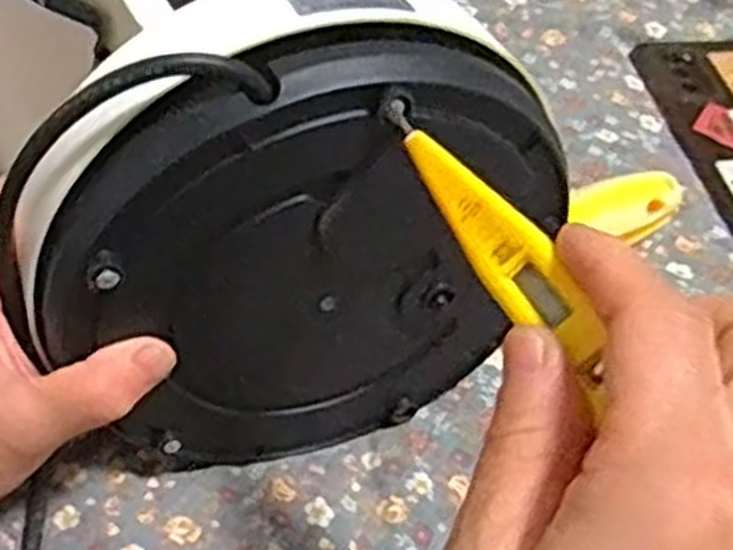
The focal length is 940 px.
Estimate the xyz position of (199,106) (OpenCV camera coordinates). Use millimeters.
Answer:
(-49, -49, 271)

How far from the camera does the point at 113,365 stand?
1.021ft

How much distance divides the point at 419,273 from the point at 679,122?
0.254 meters

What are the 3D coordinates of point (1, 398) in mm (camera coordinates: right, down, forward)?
(-125, 42, 312)

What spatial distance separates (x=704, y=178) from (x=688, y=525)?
1.225 ft

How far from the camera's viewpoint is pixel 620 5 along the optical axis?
0.592m

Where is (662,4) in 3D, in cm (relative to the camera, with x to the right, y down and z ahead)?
(17.7, -16.5, 59.6)

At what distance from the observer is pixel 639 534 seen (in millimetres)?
176

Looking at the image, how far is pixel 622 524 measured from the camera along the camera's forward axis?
177 mm

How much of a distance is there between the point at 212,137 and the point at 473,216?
79mm

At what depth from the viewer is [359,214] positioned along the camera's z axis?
0.310 meters

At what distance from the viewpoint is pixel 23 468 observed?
32.6 cm

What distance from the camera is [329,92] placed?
0.274m

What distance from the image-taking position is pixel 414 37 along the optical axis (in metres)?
0.297

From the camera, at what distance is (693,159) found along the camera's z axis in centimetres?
52.5
